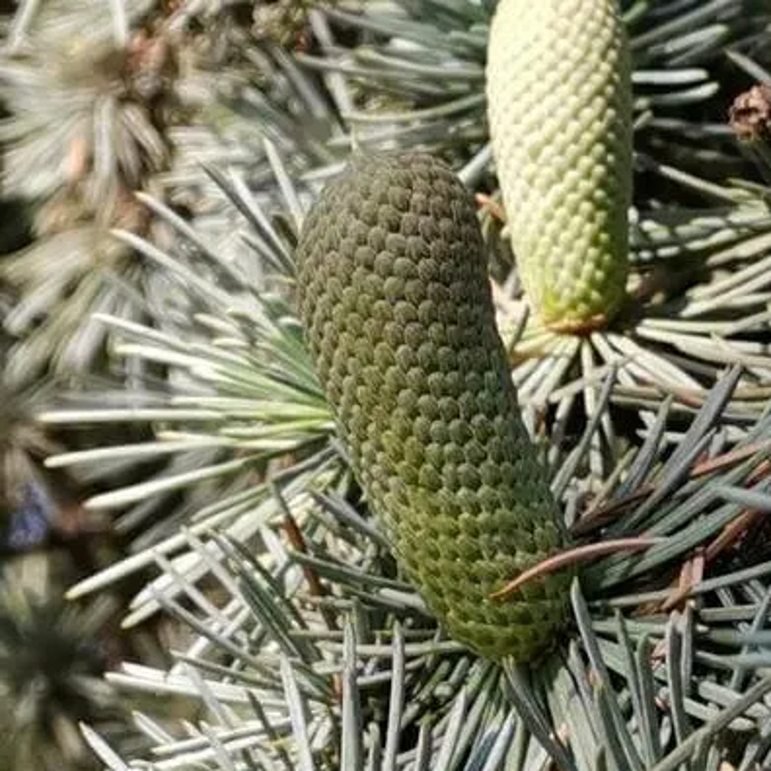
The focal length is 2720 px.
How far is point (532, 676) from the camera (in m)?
0.23
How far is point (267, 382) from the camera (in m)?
0.26
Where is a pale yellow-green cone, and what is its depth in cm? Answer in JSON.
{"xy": [563, 137], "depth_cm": 24.6}
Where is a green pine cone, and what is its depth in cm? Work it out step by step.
Pixel: (429, 396)
Opposite edges: (357, 160), (509, 655)
Apparent size = sqrt((509 - 357)**2 + (655 - 160)**2) = 518 px
Real size ~ 4.2 cm
Depth = focal length * real size / apparent size = 2720 * 4.2 / 518 = 22.1 cm
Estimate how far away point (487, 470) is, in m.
0.22
